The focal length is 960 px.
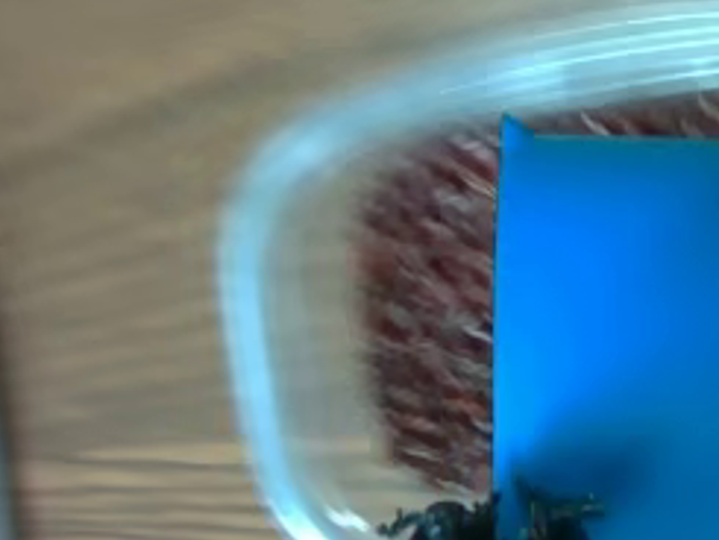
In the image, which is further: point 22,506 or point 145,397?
point 22,506

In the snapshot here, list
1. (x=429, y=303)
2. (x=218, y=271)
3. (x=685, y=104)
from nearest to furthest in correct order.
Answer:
1. (x=685, y=104)
2. (x=429, y=303)
3. (x=218, y=271)

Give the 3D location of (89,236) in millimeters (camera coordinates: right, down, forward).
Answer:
(-86, -12, 331)

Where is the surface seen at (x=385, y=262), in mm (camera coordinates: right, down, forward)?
(8, -2, 247)

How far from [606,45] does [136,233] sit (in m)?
0.163

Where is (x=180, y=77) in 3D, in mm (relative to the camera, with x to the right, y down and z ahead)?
(-54, -60, 308)

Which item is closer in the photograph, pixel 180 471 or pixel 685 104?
pixel 685 104

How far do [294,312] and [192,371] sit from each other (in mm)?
103

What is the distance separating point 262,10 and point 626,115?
13.0cm

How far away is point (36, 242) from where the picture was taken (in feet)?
1.120

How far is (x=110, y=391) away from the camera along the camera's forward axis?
336mm

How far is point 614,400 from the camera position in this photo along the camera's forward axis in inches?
3.95

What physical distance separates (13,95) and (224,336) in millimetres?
110

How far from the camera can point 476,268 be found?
0.240 m

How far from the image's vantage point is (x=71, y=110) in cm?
32.8

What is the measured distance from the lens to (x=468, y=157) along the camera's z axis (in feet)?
0.768

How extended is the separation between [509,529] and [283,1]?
22.9cm

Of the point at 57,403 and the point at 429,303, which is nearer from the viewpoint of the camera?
the point at 429,303

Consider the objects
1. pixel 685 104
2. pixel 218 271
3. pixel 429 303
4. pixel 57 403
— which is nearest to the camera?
pixel 685 104

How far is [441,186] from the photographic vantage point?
23.8cm

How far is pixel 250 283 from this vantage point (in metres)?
0.219

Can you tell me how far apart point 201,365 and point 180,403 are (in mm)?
15

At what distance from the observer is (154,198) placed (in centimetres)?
31.8
